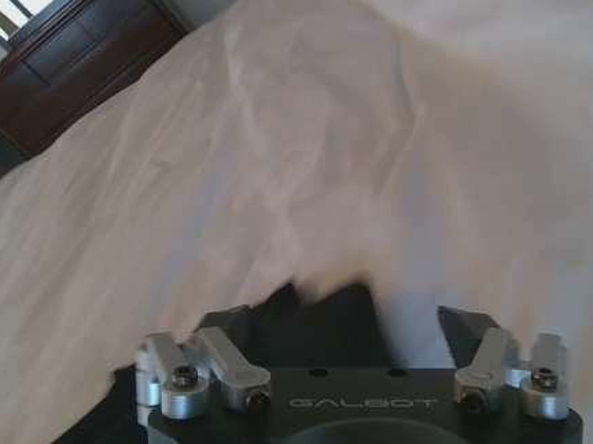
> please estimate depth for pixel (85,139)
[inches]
48.4 inches
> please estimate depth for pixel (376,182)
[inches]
16.2 inches
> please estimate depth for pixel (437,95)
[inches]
18.6 inches
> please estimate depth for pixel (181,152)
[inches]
30.1 inches
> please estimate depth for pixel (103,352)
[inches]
20.2 inches
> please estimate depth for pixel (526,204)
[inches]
12.4 inches
